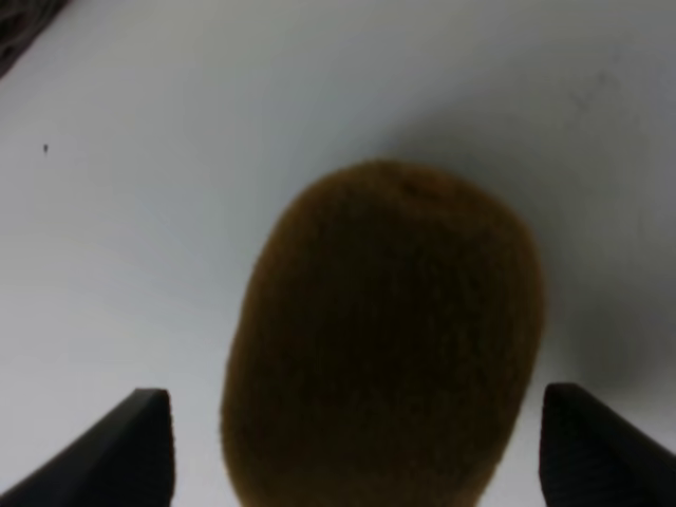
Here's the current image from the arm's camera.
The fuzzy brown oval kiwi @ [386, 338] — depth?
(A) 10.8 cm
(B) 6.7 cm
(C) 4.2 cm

A

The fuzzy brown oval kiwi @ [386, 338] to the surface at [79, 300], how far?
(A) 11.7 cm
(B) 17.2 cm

A

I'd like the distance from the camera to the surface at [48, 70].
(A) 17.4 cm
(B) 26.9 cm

A

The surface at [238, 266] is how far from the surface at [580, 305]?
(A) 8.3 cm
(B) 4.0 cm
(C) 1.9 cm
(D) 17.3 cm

A

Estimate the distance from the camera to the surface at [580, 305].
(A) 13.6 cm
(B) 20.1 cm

A

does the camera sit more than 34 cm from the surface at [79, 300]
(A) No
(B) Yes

A

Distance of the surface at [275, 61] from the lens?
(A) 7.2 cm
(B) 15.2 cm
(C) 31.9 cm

B

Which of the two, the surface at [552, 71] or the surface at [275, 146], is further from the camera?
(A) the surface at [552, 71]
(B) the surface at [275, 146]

B

